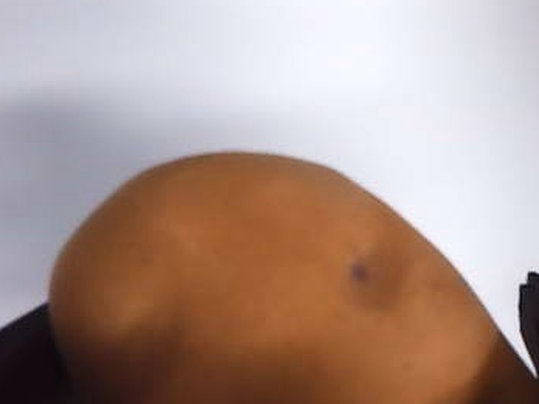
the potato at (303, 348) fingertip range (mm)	39
